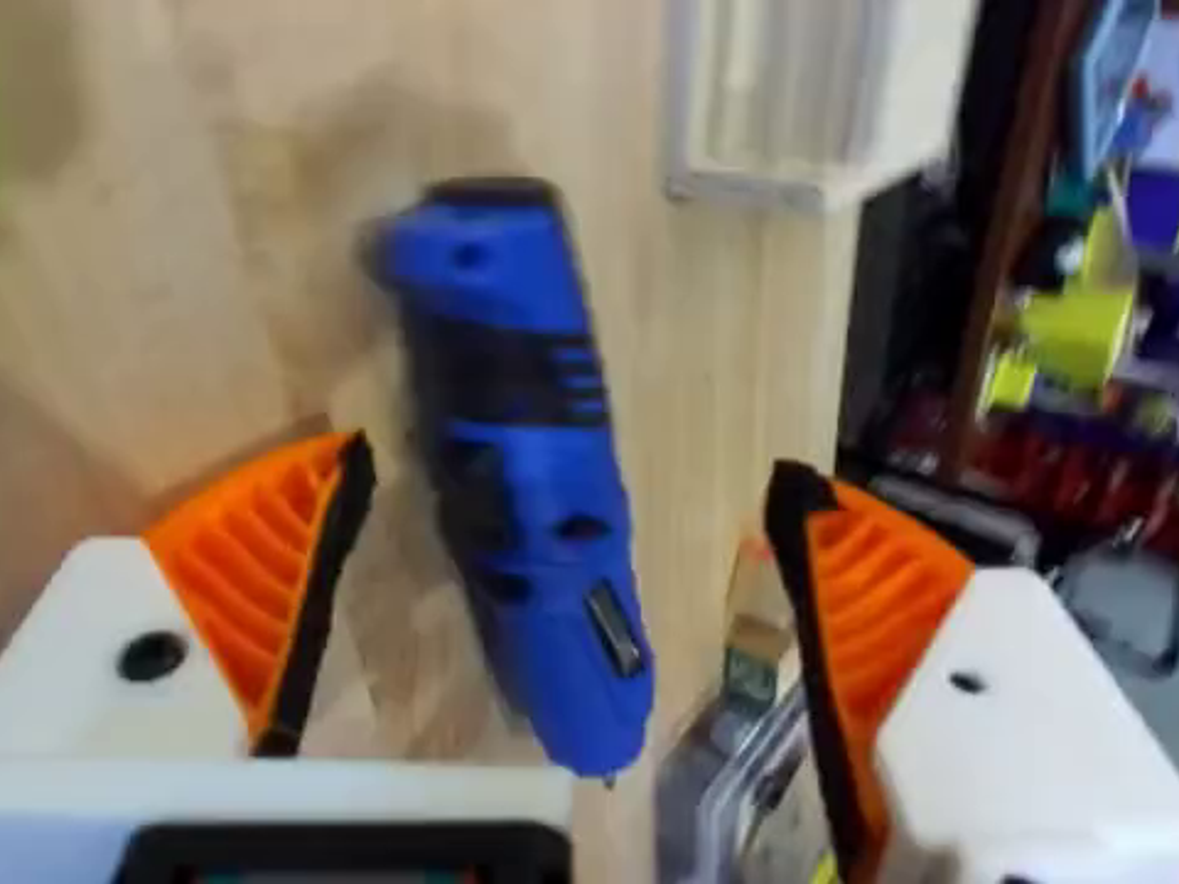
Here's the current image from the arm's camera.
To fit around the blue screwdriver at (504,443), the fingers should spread 0.05 m.
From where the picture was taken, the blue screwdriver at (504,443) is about 0.21 m away.
